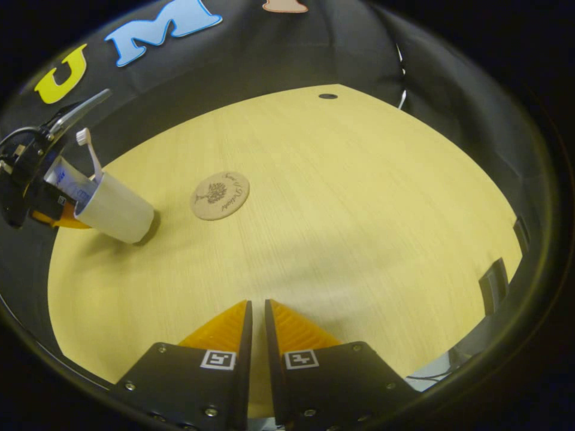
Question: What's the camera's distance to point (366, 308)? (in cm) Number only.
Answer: 15.3

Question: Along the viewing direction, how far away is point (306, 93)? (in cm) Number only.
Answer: 47.8

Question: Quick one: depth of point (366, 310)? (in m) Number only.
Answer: 0.152

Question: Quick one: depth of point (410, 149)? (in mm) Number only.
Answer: 279

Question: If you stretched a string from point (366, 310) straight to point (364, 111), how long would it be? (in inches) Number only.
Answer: 18.3

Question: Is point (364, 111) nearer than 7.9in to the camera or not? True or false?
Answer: false

